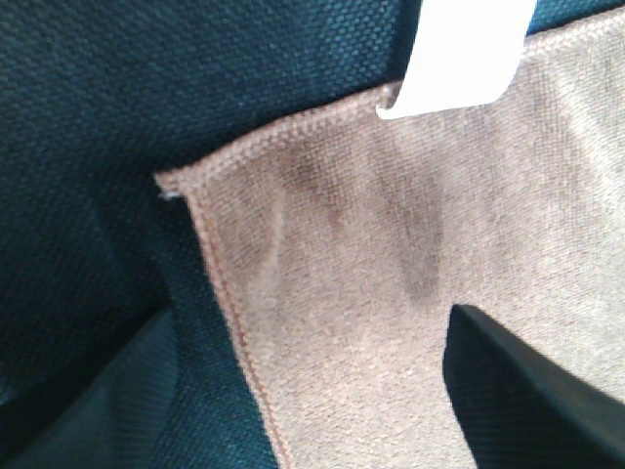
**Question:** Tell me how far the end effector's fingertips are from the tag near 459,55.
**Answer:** 3.1 in

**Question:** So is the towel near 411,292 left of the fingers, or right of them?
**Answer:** right

